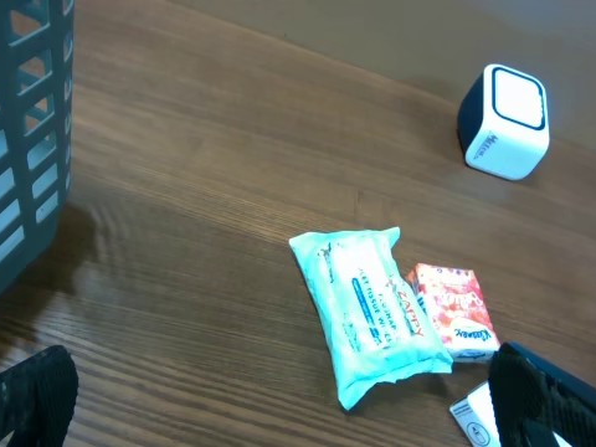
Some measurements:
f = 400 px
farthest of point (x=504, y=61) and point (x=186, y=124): point (x=504, y=61)
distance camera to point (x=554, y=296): 39.8 cm
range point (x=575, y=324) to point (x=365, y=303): 24.0 cm
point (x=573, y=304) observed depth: 39.9 cm
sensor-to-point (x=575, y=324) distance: 38.1 cm
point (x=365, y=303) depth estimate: 27.7 cm
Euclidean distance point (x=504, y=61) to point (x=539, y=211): 23.3 cm
